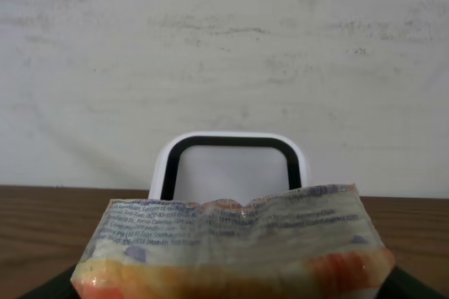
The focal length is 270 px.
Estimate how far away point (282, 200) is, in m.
0.078
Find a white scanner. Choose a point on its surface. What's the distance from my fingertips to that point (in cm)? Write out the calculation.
Where the fingertips would meet: at (231, 249), depth ≈ 9.5 cm
White scanner: at (231, 164), depth ≈ 15.2 cm
Forward = object depth - fingertip depth = 15.2 - 9.5 = 5.7 cm
Right of the fingertips ≈ -0.1 cm
Down from the fingertips ≈ -2.7 cm
Total distance = sqrt(forward^2 + right^2 + down^2) = sqrt(5.7^2 + (-0.1)^2 + (-2.7)^2) = 6.3 cm
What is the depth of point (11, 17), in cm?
16.7
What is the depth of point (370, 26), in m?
0.165
